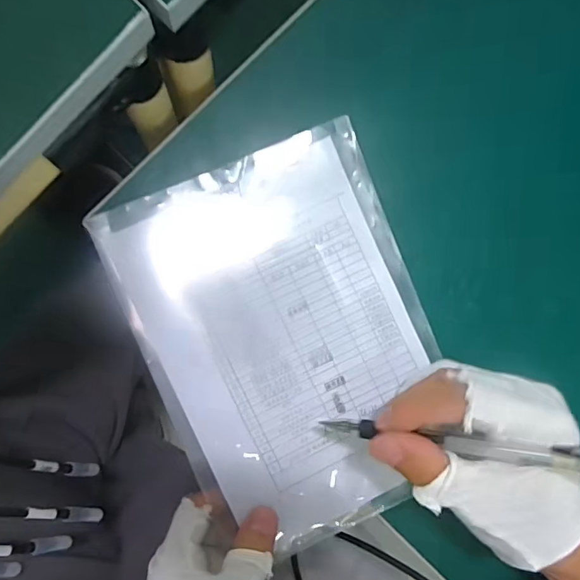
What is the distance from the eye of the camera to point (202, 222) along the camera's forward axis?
298 millimetres

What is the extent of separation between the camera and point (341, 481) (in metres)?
0.289

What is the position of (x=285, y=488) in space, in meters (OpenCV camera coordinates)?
(-0.003, 0.121, 0.283)

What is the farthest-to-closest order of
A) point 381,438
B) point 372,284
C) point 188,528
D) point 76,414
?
point 76,414 → point 372,284 → point 188,528 → point 381,438

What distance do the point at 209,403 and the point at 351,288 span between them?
111 millimetres

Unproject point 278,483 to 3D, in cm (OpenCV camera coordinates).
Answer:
(-0.7, 11.7, 28.3)

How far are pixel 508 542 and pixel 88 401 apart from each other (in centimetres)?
36.0

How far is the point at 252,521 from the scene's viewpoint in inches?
10.62

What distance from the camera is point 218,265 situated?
0.976 feet

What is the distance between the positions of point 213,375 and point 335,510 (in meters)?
0.112

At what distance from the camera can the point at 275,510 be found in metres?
0.278

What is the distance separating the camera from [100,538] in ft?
1.234

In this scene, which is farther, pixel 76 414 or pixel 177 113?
pixel 76 414

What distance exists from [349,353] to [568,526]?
144 millimetres

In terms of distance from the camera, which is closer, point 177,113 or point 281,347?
point 281,347

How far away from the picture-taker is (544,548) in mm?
226

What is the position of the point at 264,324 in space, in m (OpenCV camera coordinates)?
(-0.016, 0.022, 0.298)

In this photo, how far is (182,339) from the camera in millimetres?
288

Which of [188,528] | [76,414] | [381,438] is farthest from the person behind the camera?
[76,414]

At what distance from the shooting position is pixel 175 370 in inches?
11.18

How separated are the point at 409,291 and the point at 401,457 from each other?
0.381 feet

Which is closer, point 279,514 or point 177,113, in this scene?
point 279,514

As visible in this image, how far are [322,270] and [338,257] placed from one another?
0.50 inches
